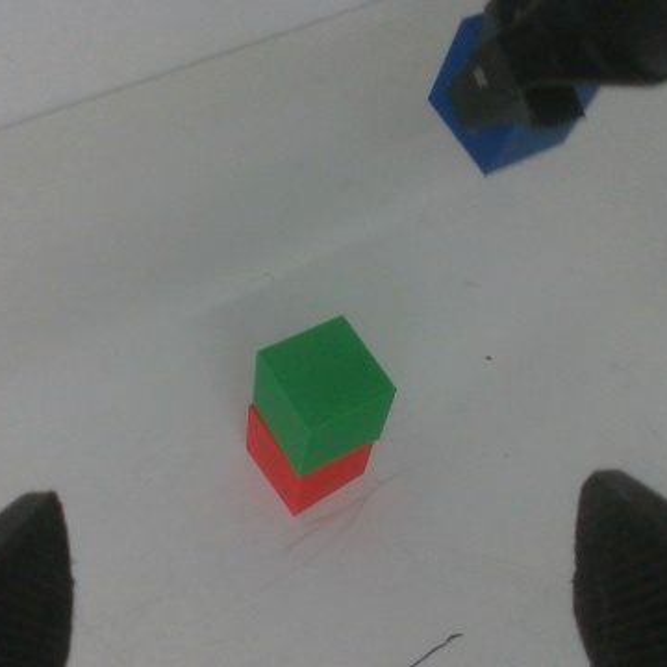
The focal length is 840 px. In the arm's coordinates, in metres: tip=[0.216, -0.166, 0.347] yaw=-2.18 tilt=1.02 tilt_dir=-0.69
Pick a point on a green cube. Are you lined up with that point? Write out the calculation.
Green cube: pixel (323, 382)
Spot straight below the gripper: below the image
Offset right in the image ≈ 0.029 m
Offset up in the image ≈ 0.170 m
Image right, in the arm's axes = (cos(yaw), sin(yaw)) = (cos(-2.18), sin(-2.18)) = (-0.572, -0.820)
Image up, in the arm's axes = (-sin(yaw), cos(yaw)) = (0.820, -0.572)
Move = offset right × image right + offset up × image up = 0.029 × (-0.572, -0.820) + 0.170 × (0.820, -0.572) = (0.123, -0.121) m
Goal = tip + move = (0.216, -0.166) + (0.123, -0.121) = (0.339, -0.287) m
Distance to move = √(0.123² + (-0.121)²) = 0.173 m
Lined up (within 0.02 m)? 0.173 ≥ 0.02, so no
